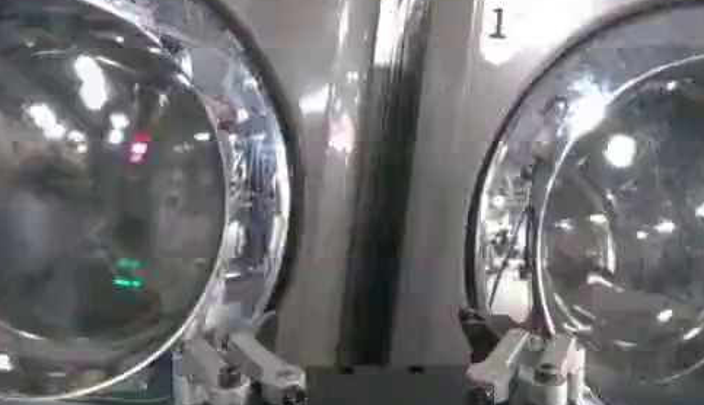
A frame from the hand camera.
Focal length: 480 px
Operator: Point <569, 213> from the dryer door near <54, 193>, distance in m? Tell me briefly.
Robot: Roughly 0.605 m in a straight line.
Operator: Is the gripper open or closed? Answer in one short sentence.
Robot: The gripper is open.
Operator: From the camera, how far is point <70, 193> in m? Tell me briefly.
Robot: Close to 0.572 m.
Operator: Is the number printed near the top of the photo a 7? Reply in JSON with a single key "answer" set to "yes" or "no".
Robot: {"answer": "no"}
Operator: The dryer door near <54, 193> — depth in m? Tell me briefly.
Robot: The depth is 0.572 m.
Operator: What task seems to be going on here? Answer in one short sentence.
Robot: The robot seems to be working at a pair of laundry machines, perhaps about to open a round door.
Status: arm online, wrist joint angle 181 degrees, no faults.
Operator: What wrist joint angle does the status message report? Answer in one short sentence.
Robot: The reported wrist joint angle is 181 degrees.
